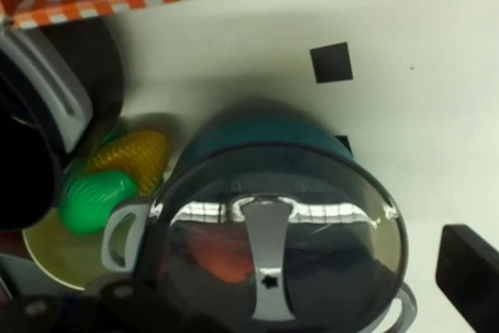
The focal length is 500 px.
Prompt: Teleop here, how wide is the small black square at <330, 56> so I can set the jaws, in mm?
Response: Roughly 18 millimeters.

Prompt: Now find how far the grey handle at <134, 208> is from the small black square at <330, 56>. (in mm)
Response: Roughly 124 millimeters.

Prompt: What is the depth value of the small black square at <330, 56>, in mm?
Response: Roughly 251 millimeters.

